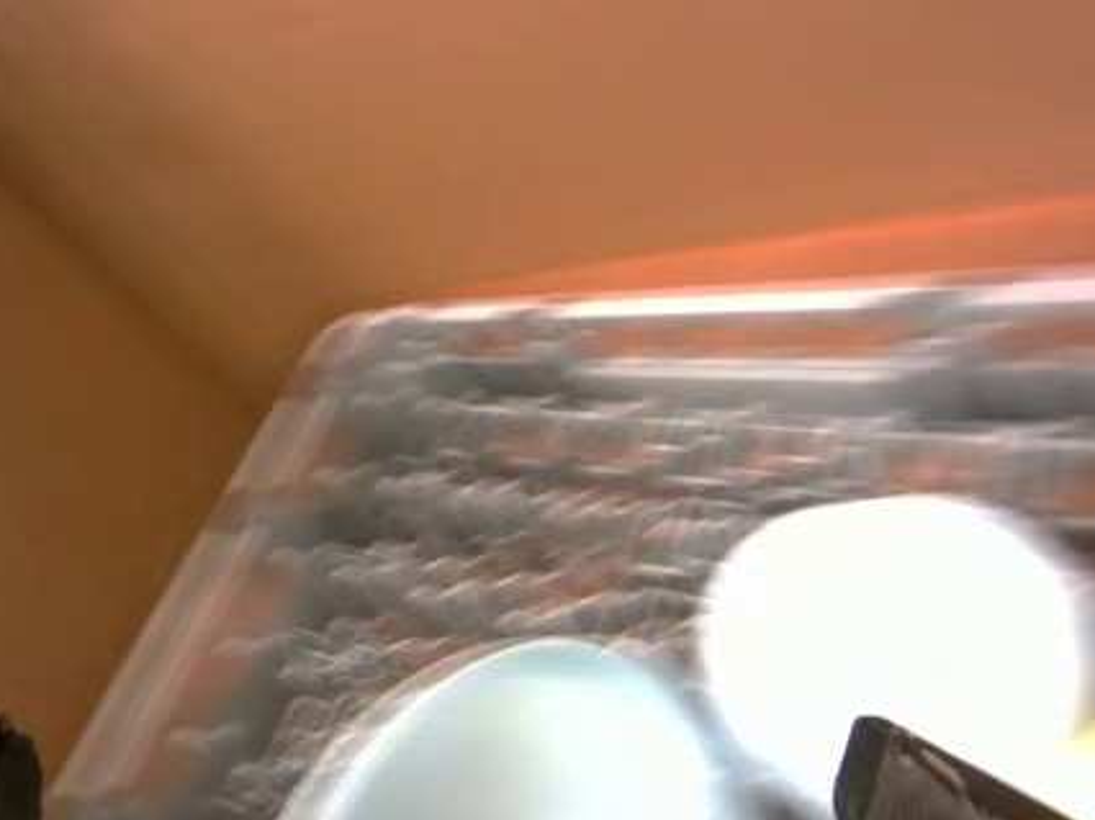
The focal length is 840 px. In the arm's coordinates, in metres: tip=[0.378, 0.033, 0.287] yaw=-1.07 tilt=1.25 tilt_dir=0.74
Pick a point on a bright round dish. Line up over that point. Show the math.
Bright round dish: pixel (900, 641)
Spot straight below the gripper: below the picture
Gap right in the picture ≈ 0.037 m
Gap up in the picture ≈ 0.093 m
Picture right, in the arm's axes = (cos(yaw), sin(yaw)) = (cos(-1.07), sin(-1.07)) = (0.480, -0.877)
Picture up, in the arm's axes = (-sin(yaw), cos(yaw)) = (0.877, 0.480)
Move = gap right × picture right + gap up × picture up = 0.037 × (0.480, -0.877) + 0.093 × (0.877, 0.480) = (0.099, 0.012) m
Goal = tip + move = (0.378, 0.033) + (0.099, 0.012) = (0.477, 0.045) m
Length of the move = √(0.099² + 0.012²) = 0.100 m
Lined up before moving (within 0.02 m)? 0.100 ≥ 0.02, so no
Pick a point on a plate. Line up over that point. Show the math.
Plate: pixel (489, 798)
Spot straight below the gripper: below the picture
Gap right in the picture ≈ -0.089 m
Gap up in the picture ≈ 0.058 m
Picture right, in the arm's axes = (cos(yaw), sin(yaw)) = (cos(-1.07), sin(-1.07)) = (0.480, -0.877)
Picture up, in the arm's axes = (-sin(yaw), cos(yaw)) = (0.877, 0.480)
Move = gap right × picture right + gap up × picture up = -0.089 × (0.480, -0.877) + 0.058 × (0.877, 0.480) = (0.008, 0.106) m
Goal = tip + move = (0.378, 0.033) + (0.008, 0.106) = (0.386, 0.139) m
Length of the move = √(0.008² + 0.106²) = 0.106 m
Lined up before moving (within 0.02 m)? 0.106 ≥ 0.02, so no
